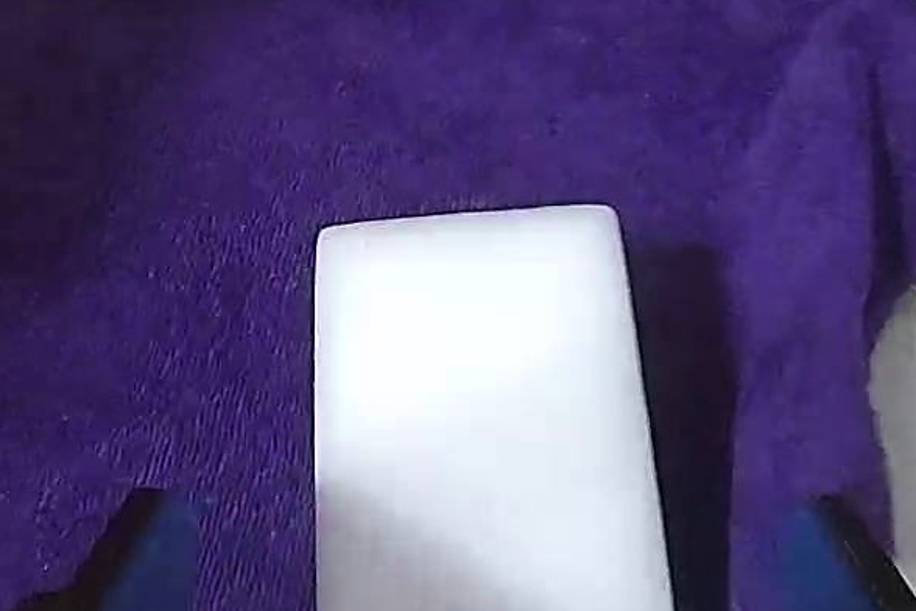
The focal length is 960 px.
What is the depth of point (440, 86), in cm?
20.3
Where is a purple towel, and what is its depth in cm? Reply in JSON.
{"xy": [33, 245], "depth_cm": 19.1}
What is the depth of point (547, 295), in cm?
14.7
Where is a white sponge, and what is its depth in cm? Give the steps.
Position in the image: (491, 561)
Opposite edges: (317, 485), (651, 455)
Apparent size = √((651 − 317)² + (485 − 455)²) = 335 px
True size ≈ 4.8 cm
Distance from the camera = focal length × true size / apparent size = 960 × 4.8 / 335 = 13.8 cm
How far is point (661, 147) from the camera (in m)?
0.187
